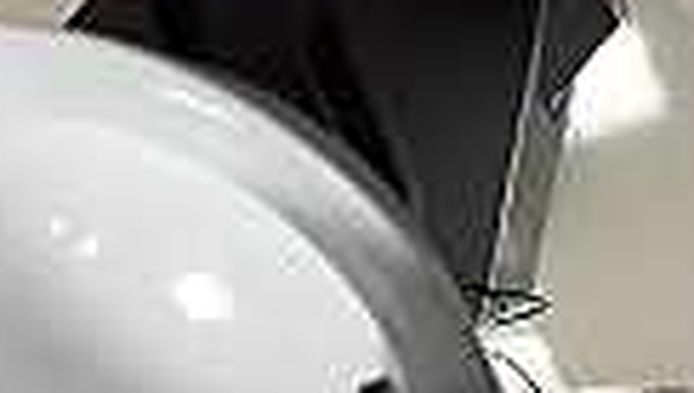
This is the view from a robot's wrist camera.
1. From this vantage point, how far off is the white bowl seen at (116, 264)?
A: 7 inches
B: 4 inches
A
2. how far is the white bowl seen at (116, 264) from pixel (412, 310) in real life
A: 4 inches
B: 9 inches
A
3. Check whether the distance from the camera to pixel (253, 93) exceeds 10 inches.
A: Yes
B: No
B
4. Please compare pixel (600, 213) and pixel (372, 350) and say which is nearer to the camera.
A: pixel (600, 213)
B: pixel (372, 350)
B
